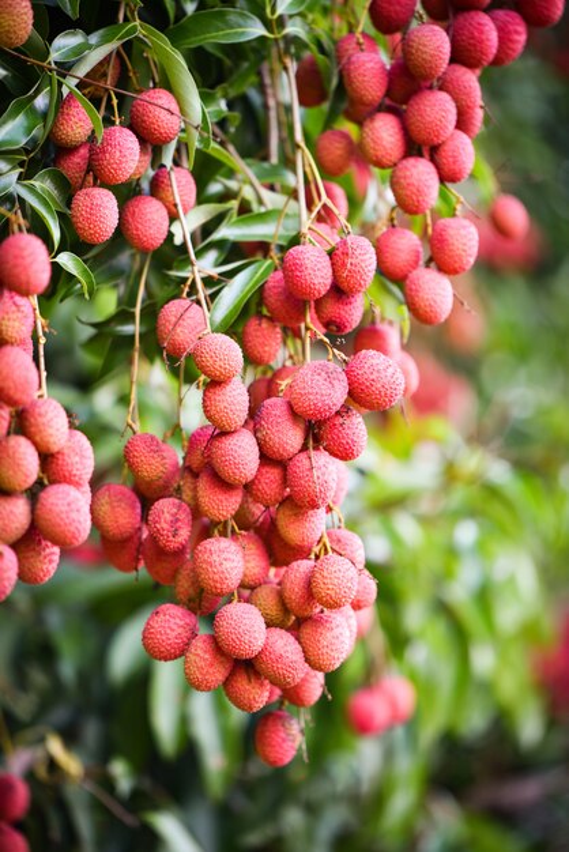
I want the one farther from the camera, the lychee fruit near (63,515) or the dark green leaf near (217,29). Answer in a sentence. Measured from the camera, the farther of the lychee fruit near (63,515) and the dark green leaf near (217,29) is the dark green leaf.
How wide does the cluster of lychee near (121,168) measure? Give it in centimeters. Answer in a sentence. Measured across, the cluster of lychee near (121,168) comes to 7.4 centimeters.
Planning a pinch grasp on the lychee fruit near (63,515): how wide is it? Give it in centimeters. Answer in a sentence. In reality, the lychee fruit near (63,515) is 3.1 centimeters wide.
